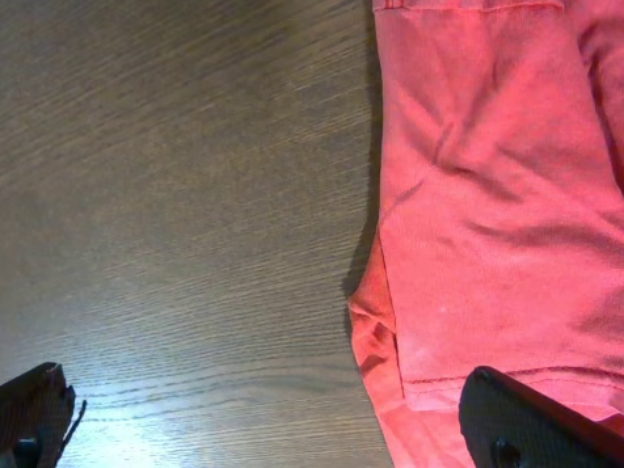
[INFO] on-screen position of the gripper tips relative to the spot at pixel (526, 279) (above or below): below
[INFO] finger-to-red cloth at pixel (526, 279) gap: 15 cm
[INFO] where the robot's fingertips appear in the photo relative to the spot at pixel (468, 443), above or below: above
